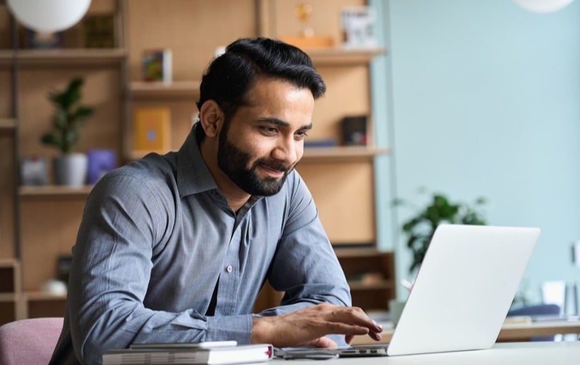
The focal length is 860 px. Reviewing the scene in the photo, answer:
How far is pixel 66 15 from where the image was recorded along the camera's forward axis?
3.78 m

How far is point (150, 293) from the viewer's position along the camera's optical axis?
69.3 inches

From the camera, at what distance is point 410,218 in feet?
17.0

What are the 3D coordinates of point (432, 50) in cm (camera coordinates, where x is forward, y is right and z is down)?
(532, 88, -82)

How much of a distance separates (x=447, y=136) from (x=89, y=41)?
2.22 meters

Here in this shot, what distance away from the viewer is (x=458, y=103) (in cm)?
532

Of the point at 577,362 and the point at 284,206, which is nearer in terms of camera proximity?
the point at 577,362

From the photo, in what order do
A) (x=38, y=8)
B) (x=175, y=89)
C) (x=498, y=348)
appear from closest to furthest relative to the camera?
(x=498, y=348), (x=38, y=8), (x=175, y=89)

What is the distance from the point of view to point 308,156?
4867 mm

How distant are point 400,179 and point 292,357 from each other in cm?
391

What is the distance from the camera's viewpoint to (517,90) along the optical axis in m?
5.36

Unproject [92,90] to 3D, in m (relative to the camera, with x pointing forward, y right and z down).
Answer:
(5.04, -1.16, -0.54)

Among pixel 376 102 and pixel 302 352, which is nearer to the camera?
pixel 302 352

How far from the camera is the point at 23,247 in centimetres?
495

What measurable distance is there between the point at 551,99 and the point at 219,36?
2.09 meters

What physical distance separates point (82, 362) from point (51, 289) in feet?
11.0

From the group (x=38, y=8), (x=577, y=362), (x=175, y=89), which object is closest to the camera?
(x=577, y=362)

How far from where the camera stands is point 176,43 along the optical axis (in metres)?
5.08

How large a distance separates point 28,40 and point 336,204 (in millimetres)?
2032

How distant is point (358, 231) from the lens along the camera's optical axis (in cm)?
515

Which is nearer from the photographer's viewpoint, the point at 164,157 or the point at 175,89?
the point at 164,157

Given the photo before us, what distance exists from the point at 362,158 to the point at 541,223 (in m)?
1.19

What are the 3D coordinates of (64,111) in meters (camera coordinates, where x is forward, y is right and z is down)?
(4.79, -1.26, -0.40)
